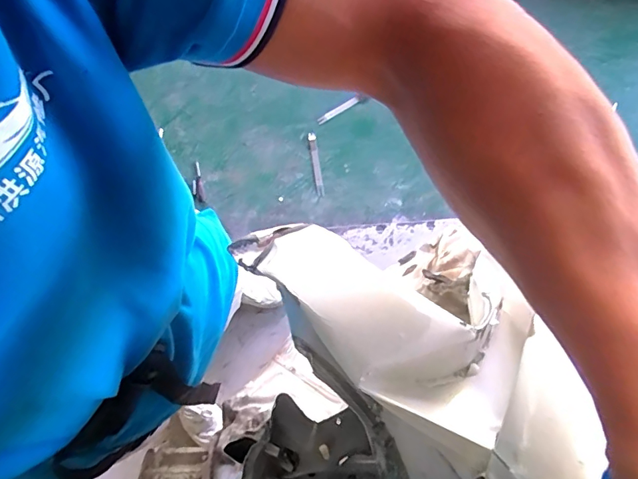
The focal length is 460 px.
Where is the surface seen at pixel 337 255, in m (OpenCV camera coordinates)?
(0.014, 0.012, 0.352)

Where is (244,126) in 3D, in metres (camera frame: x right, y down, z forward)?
(-0.269, -0.405, 1.669)

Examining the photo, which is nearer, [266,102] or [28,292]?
[28,292]

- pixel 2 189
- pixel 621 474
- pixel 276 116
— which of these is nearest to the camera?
pixel 621 474

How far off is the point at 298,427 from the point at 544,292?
34.1 centimetres

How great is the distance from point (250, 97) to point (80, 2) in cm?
153.8

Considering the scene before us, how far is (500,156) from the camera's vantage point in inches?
7.33

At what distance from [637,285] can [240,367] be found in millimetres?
1329

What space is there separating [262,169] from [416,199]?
1.843 feet

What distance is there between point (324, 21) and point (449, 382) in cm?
25.2

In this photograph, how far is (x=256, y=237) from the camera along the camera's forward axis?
1.339ft

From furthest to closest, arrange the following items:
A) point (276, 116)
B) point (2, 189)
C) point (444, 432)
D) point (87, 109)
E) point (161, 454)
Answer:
1. point (276, 116)
2. point (161, 454)
3. point (444, 432)
4. point (87, 109)
5. point (2, 189)

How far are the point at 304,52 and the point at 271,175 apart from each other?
1.458 metres

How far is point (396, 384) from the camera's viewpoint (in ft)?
1.042

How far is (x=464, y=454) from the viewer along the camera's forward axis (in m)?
0.298

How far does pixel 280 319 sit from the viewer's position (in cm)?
139.3

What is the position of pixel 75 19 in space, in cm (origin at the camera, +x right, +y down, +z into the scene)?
(-10.2, -9.2, 19.5)

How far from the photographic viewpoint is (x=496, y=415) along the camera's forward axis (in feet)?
1.011

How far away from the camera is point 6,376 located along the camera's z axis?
0.874 feet

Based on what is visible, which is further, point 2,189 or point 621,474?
point 2,189

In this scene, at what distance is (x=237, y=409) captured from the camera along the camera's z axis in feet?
2.581

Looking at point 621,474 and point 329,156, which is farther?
point 329,156

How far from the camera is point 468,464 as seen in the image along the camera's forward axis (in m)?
0.299
